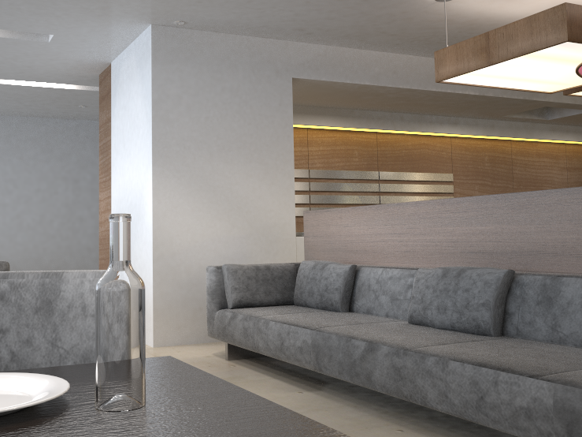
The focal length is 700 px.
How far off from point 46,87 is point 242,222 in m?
3.26

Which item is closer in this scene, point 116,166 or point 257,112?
point 257,112

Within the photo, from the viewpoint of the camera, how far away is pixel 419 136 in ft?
26.9

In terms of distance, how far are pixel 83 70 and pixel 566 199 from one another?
5026 mm

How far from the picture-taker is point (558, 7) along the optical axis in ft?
13.3

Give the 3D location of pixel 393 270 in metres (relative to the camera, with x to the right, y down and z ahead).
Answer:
(0.59, 0.30, 4.12)

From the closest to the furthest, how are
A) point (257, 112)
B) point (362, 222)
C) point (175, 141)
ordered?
point (362, 222)
point (175, 141)
point (257, 112)

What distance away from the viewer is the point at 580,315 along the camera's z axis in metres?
2.95

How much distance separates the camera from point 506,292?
3.28 metres

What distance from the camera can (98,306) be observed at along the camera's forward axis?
711 millimetres

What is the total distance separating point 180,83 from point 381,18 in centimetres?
166

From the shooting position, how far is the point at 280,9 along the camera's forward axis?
5.10m

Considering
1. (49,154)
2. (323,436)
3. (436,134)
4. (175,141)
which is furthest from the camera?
(49,154)

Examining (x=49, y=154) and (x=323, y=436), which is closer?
(x=323, y=436)

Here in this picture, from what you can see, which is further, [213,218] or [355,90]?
[355,90]

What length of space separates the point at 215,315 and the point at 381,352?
1.92 metres

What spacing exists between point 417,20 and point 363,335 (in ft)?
10.2

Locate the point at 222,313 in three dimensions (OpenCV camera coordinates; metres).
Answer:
(-0.46, 0.63, 4.66)

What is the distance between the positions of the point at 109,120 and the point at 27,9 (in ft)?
5.83

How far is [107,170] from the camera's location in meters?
6.61

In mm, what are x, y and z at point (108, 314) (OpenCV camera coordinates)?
(-185, 97, 704)

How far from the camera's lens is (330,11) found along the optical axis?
520 cm

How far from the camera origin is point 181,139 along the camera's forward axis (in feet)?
17.9
